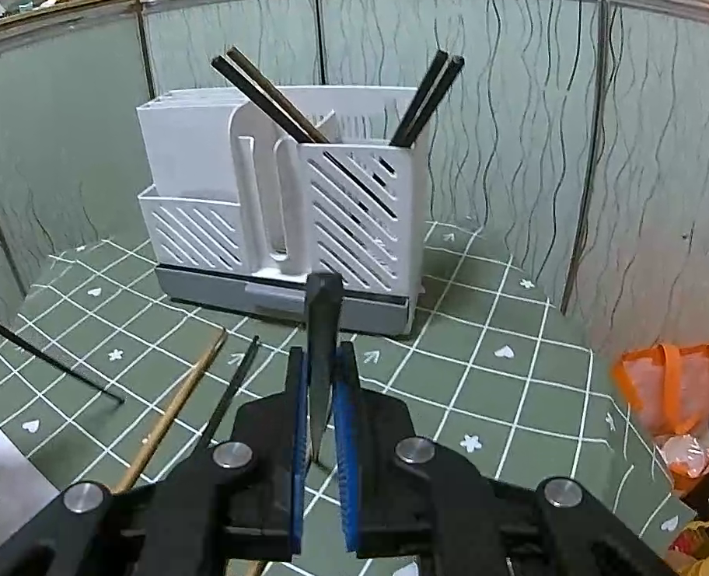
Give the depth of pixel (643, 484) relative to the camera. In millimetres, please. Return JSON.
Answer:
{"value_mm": 275}
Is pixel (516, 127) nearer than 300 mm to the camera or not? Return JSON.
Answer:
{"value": false}
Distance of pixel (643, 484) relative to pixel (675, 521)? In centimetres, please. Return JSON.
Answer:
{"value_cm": 5.5}
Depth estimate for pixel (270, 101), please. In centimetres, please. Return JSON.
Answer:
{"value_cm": 29.2}
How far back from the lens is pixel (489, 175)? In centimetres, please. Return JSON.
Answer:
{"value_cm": 71.9}
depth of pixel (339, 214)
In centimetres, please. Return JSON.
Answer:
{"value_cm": 34.4}
